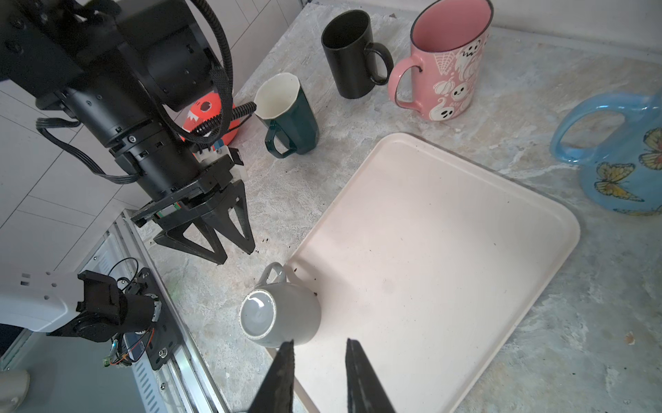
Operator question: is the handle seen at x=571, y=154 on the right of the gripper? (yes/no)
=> yes
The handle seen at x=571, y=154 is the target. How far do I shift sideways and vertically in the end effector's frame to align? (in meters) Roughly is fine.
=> The gripper should go 0.29 meters right and 0.03 meters up.
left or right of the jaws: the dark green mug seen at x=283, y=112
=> Left!
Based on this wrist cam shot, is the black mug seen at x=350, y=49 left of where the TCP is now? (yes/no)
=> no
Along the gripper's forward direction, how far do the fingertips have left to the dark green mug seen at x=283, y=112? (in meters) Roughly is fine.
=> 0.32 meters.
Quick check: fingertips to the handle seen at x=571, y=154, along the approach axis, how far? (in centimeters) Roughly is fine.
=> Estimated 22 centimeters.
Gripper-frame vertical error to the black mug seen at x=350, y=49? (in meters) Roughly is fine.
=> Shift 0.15 meters up.
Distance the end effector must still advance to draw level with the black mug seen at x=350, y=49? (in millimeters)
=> About 384 millimeters.
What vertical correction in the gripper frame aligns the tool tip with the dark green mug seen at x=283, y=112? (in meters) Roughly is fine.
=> Shift 0.07 meters up.
